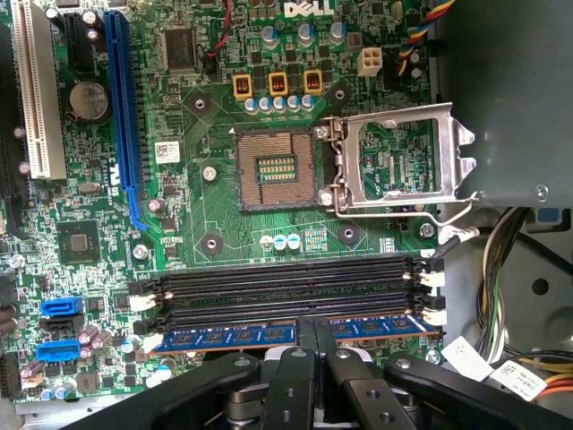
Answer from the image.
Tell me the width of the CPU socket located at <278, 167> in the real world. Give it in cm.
Looks like 4.1 cm.
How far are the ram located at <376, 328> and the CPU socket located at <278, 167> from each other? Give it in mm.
Roughly 97 mm in a straight line.
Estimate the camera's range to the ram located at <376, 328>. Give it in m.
The ram located at <376, 328> sits about 0.176 m away.
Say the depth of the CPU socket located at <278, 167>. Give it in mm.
I'd estimate 191 mm.
